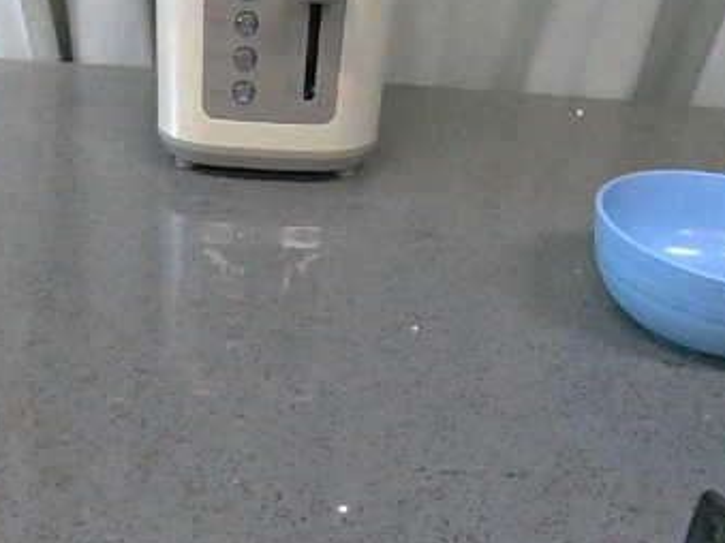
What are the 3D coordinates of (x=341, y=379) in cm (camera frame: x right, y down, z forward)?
(-1.0, 4.9, 38.5)

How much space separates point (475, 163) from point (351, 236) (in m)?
0.172

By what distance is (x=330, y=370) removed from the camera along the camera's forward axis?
1.284 feet

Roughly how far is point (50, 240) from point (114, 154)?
13.9 centimetres

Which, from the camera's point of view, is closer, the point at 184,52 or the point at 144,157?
the point at 184,52

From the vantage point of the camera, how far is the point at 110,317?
0.409 meters

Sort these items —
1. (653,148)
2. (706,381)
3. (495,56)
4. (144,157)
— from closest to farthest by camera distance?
(706,381) → (144,157) → (653,148) → (495,56)

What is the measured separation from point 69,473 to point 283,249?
22.2cm

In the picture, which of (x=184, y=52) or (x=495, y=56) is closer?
(x=184, y=52)

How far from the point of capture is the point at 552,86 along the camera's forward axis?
83.6cm

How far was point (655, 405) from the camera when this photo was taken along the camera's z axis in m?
0.397

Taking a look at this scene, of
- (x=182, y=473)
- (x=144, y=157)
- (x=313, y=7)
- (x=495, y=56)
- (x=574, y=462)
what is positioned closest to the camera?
(x=182, y=473)

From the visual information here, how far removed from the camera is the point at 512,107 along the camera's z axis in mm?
794

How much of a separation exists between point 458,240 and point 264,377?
0.639 feet

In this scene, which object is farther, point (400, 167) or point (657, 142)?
point (657, 142)

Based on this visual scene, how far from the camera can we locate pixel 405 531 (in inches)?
11.90

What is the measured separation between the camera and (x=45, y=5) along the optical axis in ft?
2.539

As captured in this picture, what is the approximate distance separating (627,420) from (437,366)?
0.085 meters

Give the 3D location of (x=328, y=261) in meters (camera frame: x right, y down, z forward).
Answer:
(-0.020, -0.005, 0.489)

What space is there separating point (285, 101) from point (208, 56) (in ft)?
0.182

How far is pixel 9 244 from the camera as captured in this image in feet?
1.533

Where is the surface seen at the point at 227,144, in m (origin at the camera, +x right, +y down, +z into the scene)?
(-0.089, -0.083, 0.561)

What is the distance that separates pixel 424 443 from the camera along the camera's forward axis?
0.350 metres
